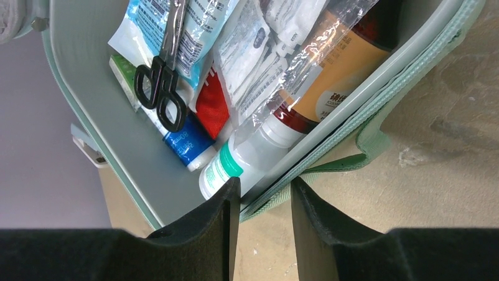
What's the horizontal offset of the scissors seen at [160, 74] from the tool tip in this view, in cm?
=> Left: 7.9 centimeters.
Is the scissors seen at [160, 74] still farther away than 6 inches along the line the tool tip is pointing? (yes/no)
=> No.
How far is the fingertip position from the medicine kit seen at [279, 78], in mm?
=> 56 millimeters.
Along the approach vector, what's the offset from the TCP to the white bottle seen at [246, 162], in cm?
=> 2.5 centimeters.
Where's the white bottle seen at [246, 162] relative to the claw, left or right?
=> Left.
